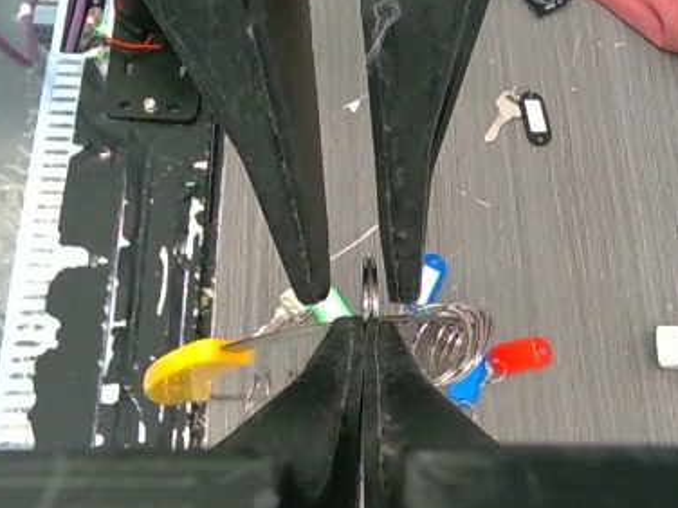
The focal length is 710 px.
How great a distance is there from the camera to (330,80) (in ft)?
1.861

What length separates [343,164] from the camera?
1.786 feet

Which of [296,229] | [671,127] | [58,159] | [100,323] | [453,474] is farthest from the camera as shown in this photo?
[671,127]

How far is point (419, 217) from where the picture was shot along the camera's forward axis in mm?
130

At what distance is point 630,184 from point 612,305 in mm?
105

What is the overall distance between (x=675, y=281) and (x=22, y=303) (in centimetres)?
47.7

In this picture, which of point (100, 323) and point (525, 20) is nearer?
point (100, 323)

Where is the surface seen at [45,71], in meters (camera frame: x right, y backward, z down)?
(-0.223, -0.548, -0.140)

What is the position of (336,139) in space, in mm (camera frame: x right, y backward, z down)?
(-2, -551, -89)

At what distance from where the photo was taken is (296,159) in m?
0.127

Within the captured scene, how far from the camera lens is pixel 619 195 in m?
0.554

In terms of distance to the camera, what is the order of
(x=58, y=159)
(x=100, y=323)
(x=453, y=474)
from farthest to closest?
(x=58, y=159), (x=100, y=323), (x=453, y=474)

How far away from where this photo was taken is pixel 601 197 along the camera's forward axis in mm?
552

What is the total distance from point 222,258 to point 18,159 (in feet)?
0.545

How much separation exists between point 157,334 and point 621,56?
1.456 feet

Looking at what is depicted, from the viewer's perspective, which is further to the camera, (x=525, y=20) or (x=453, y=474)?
(x=525, y=20)

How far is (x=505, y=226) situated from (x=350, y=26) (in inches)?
8.27

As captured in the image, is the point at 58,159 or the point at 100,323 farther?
the point at 58,159

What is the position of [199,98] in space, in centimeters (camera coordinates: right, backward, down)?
(-10.7, -54.8, -12.0)

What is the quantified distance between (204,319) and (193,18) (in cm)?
40.7

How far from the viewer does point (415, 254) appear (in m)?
0.136

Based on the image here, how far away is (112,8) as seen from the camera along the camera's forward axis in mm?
565

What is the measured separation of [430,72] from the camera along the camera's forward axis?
4.39 inches
